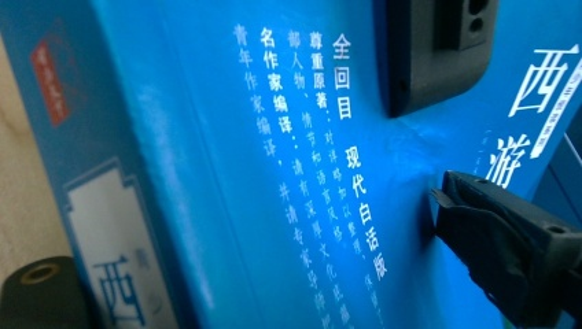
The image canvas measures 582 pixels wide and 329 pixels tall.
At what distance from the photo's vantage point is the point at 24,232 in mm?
74

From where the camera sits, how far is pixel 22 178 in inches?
3.05

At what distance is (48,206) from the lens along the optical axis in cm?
7.9

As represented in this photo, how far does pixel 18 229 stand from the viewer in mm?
74

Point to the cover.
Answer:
(275,170)

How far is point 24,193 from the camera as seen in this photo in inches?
3.02
